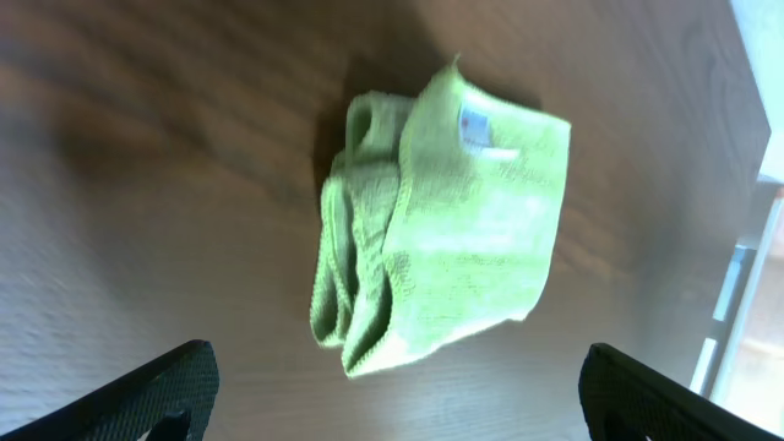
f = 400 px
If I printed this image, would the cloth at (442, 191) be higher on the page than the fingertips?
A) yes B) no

A) yes

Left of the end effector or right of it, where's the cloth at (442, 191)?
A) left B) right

B) right

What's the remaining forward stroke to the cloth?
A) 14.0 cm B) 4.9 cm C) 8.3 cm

C) 8.3 cm

